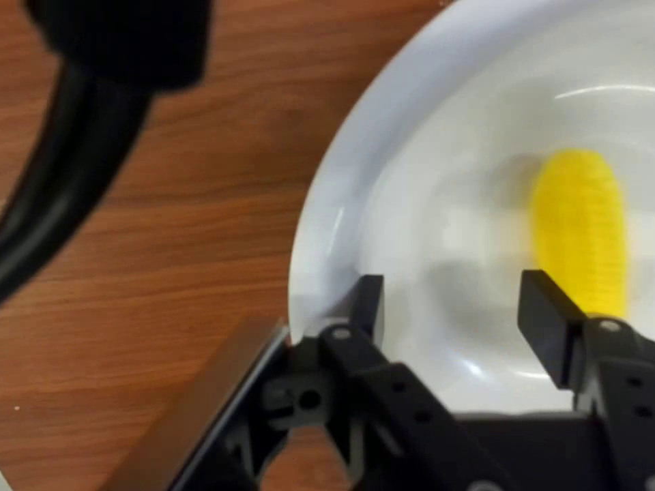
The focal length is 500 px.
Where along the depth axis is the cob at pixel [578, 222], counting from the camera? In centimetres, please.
Estimated at 18 centimetres.
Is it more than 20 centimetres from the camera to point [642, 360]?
nope
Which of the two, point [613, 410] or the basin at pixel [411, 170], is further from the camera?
Farther: the basin at pixel [411, 170]
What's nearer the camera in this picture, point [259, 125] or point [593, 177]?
The closer one is point [593, 177].
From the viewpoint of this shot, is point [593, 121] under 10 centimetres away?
nope
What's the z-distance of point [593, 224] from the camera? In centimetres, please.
Point [593, 224] sits about 18 centimetres away.
